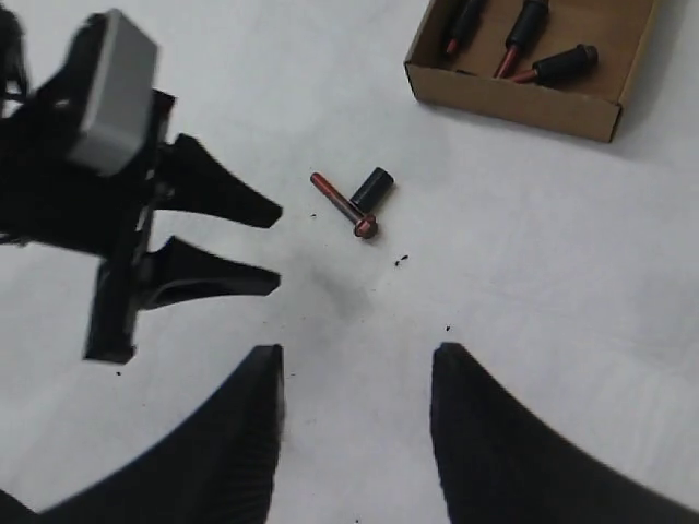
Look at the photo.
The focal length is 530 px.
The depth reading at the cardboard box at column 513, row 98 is 37cm.
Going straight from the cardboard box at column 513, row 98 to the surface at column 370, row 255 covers 15cm.
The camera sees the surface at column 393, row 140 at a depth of 43cm.
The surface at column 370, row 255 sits 41cm from the camera.
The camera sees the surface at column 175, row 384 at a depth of 42cm.
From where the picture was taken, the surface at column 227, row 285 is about 27cm away.
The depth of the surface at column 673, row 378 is 33cm.
